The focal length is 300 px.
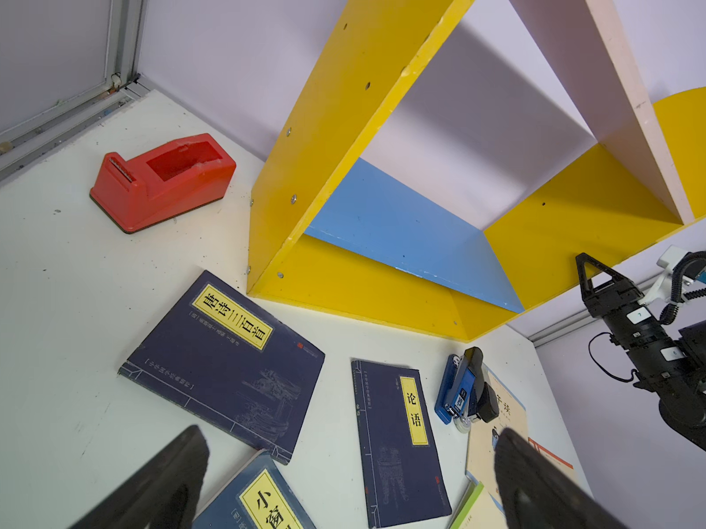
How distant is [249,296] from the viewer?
407 millimetres

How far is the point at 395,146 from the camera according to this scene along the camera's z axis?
59.6 centimetres

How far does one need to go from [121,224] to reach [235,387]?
0.219 metres

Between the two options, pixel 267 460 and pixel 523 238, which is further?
pixel 523 238

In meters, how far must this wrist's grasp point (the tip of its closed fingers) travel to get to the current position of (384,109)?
0.215

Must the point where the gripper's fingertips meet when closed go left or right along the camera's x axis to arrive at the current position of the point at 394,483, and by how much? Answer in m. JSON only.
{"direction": "right", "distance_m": 0.055}

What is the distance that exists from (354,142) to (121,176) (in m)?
0.255

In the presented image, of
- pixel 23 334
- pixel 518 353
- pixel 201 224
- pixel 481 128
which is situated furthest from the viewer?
pixel 518 353

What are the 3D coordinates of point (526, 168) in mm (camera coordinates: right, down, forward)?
(360, -187, 622)

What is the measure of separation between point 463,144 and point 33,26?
641 mm

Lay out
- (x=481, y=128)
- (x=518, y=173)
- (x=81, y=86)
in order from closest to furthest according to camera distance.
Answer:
(x=81, y=86), (x=481, y=128), (x=518, y=173)

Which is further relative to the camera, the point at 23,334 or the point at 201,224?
the point at 201,224

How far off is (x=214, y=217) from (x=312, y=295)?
18.1 cm

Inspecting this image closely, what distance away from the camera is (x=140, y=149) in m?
0.427

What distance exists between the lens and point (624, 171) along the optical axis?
51.3 cm

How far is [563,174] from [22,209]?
2.706 feet

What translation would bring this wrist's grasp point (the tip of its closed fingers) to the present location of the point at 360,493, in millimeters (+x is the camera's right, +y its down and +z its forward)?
(10, 205, 257)

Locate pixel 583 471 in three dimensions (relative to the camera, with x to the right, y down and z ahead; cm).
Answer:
(57.1, 48.1, 73.0)

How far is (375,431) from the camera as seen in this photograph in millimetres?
402

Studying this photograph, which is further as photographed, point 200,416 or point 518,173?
point 518,173

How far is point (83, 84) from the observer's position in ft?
1.484

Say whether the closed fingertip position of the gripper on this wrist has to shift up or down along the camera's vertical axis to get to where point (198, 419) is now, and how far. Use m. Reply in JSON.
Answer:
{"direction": "down", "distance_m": 0.095}

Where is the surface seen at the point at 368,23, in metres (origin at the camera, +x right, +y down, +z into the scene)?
(0.014, -0.211, 0.280)

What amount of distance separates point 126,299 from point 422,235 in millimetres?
403

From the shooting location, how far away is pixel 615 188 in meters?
0.521

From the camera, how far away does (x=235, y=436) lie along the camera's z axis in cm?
30.2

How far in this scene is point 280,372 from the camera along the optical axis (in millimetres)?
365
